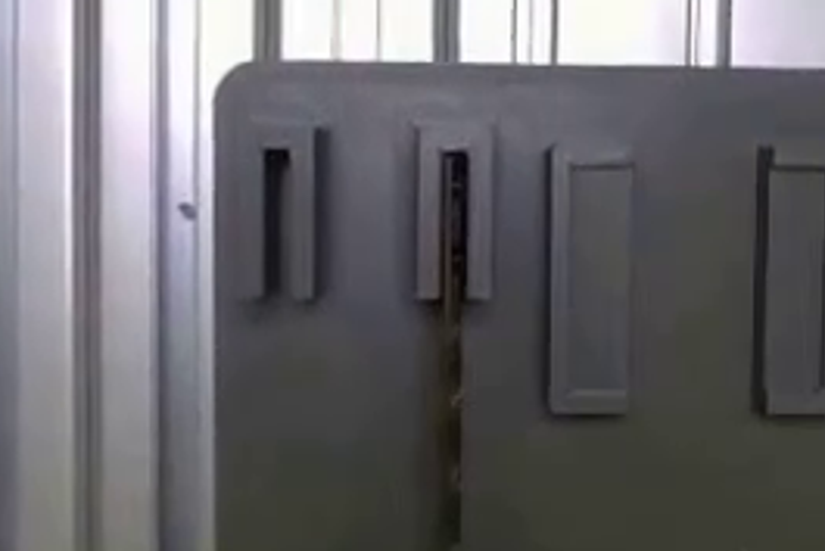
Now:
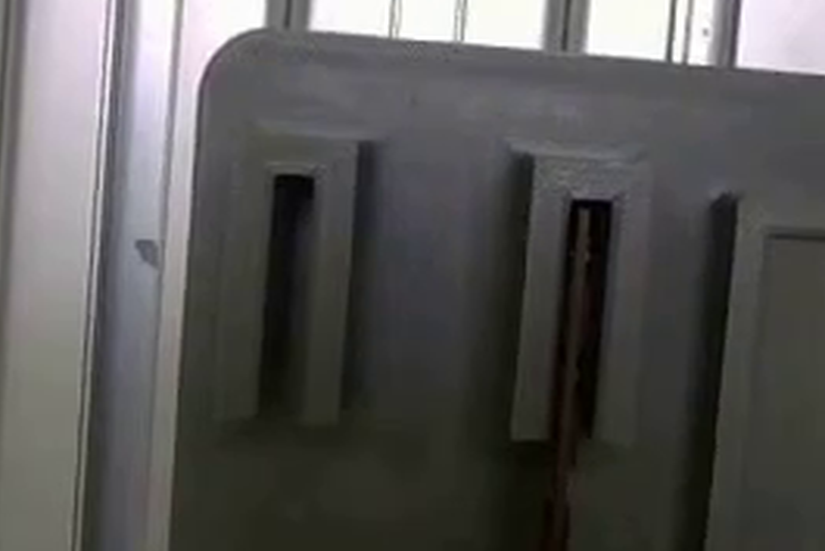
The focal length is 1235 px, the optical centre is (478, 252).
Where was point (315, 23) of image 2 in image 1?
[285, 56]
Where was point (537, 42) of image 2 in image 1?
[429, 57]
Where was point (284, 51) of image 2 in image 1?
[266, 73]
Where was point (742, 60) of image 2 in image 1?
[561, 59]
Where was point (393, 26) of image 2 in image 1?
[335, 53]
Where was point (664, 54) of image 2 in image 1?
[510, 59]
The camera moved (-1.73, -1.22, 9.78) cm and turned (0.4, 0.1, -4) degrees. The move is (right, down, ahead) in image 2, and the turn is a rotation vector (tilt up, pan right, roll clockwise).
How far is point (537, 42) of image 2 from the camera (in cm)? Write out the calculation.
Same point in image 1: (429, 57)
Lens distortion: small
Corrected for the turn = (429, 57) rotated by (-0.4, -0.1, 4) degrees = (440, 63)
Parallax in x = 440 − 537 = -97 px
Pixels from centre = 440 − 478 = -38 px
Depth = (focal length × move right − pixels from centre × move ahead) ÷ parallax = (1235 × (-1.73) − (-38) × 9.78) ÷ (-97) = (-2136.55 − (-371.64)) ÷ (-97) = -1764.91 ÷ (-97) = 18.2 cm
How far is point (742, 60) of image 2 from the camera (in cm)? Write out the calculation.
Same point in image 1: (561, 59)
Lens distortion: small
Corrected for the turn = (561, 59) rotated by (-0.4, -0.1, 4) degrees = (572, 74)
Parallax in x = 572 − 742 = -170 px
Pixels from centre = 572 − 478 = 94 px
Depth = (focal length × move right − pixels from centre × move ahead) ÷ parallax = (1235 × (-1.73) − 94 × 9.78) ÷ (-170) = (-2136.55 − 919.32) ÷ (-170) = -3055.87 ÷ (-170) = 18.0 cm
